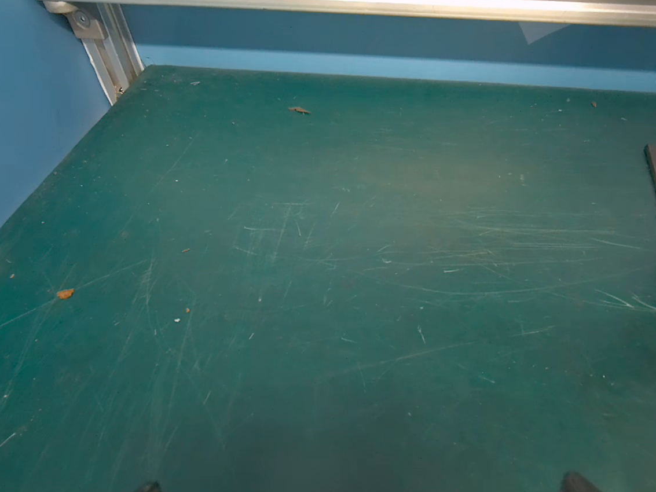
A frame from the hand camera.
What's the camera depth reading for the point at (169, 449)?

Approximately 16.9 centimetres.

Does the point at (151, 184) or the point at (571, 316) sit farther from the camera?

The point at (151, 184).

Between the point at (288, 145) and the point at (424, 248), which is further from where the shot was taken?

The point at (288, 145).

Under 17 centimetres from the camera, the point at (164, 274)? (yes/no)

No.

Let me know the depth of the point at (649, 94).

Approximately 34.9 centimetres.

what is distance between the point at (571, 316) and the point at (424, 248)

Approximately 8.8 centimetres.

